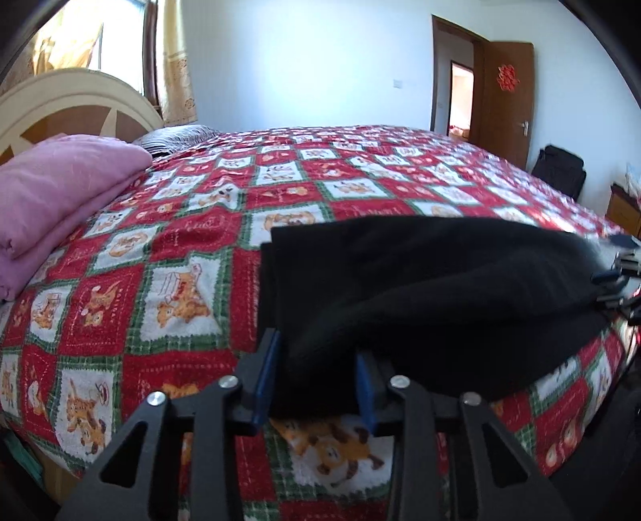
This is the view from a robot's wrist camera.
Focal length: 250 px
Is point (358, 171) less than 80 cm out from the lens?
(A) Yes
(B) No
(A) Yes
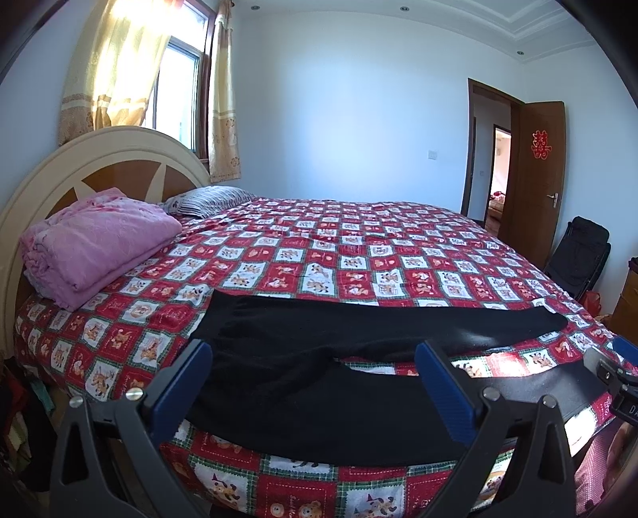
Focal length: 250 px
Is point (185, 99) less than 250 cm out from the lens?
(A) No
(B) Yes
(B) Yes
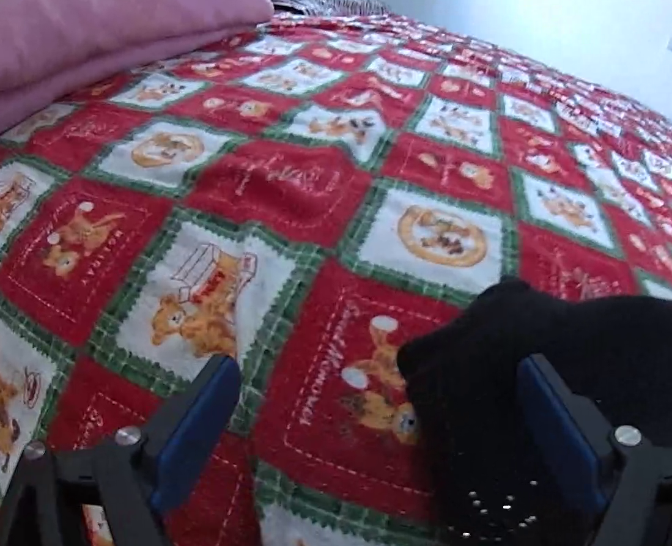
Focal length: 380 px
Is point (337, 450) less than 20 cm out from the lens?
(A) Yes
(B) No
(A) Yes
